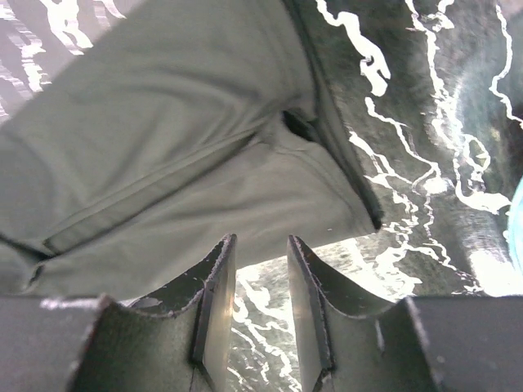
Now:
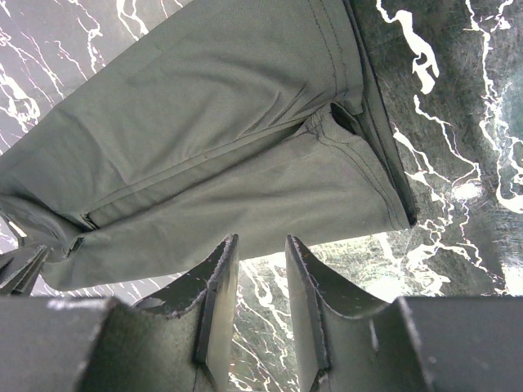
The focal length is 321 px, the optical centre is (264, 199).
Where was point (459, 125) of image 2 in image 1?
[414, 125]
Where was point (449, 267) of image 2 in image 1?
[418, 268]
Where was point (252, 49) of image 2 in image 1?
[199, 59]
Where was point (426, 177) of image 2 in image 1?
[387, 180]
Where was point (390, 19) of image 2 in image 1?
[335, 21]
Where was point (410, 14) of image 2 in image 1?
[356, 16]
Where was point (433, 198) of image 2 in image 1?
[396, 201]
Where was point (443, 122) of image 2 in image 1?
[398, 124]
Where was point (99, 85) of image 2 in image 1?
[44, 104]
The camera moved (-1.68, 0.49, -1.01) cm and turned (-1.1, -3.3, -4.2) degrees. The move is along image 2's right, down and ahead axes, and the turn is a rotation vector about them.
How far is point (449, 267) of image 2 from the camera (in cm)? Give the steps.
In image 1: (418, 268)
Lens distortion: small
With the camera's turn undone = (418, 268) rotated by (1.1, 3.3, 4.2) degrees = (435, 276)
Shift in x = 435 - 449 = -14 px
Pixels from centre = 435 - 264 = 171 px
Depth = (focal length * move right - pixels from centre * move ahead) / shift = (321 * (-1.68) - 171 * (-1.01)) / (-14) = (-539.28 - (-172.71)) / (-14) = -366.57 / (-14) = 26.2 cm
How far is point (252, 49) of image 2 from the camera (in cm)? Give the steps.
In image 1: (199, 59)
Lens distortion: small
With the camera's turn undone = (199, 59) rotated by (1.1, 3.3, 4.2) degrees = (228, 49)
Shift in x = 228 - 252 = -24 px
Pixels from centre = 228 - 264 = -36 px
Depth = (focal length * move right - pixels from centre * move ahead) / shift = (321 * (-1.68) - (-36) * (-1.01)) / (-24) = (-539.28 - 36.36) / (-24) = -575.64 / (-24) = 24.0 cm
